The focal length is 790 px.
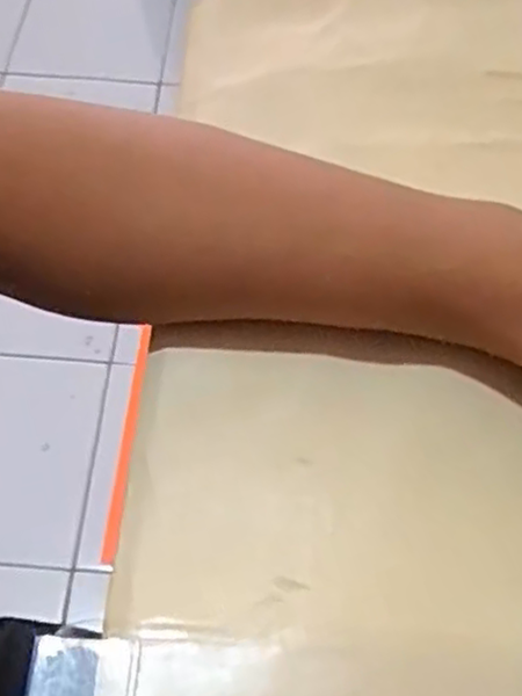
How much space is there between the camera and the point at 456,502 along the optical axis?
0.245m

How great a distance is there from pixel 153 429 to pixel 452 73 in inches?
8.05

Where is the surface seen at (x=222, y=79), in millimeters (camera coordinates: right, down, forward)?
(-17, -119, 339)

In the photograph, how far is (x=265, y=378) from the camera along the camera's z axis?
269mm

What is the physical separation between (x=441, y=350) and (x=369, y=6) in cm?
19.1

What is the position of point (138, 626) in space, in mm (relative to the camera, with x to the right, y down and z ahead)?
(-35, 78, 228)

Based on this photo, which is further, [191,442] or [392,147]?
[392,147]

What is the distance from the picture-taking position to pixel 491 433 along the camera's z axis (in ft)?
0.836

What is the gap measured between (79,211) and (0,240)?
0.094 ft

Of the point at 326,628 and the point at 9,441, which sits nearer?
the point at 326,628

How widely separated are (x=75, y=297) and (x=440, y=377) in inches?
4.94

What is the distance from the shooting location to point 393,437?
0.257 m

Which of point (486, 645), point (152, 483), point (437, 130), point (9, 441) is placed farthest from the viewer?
point (9, 441)

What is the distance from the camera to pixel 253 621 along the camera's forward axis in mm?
230

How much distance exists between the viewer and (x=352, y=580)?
0.234 meters

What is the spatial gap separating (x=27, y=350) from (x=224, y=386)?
100.1 cm

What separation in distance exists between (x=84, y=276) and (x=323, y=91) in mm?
147

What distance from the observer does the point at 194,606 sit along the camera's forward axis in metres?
0.231

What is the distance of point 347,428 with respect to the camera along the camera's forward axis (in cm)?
26.0

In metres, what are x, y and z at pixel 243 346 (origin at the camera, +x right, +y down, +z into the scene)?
(-0.006, -0.001, 0.274)

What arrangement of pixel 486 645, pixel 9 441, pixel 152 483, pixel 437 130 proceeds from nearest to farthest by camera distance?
pixel 486 645 < pixel 152 483 < pixel 437 130 < pixel 9 441

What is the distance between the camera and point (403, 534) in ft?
0.788
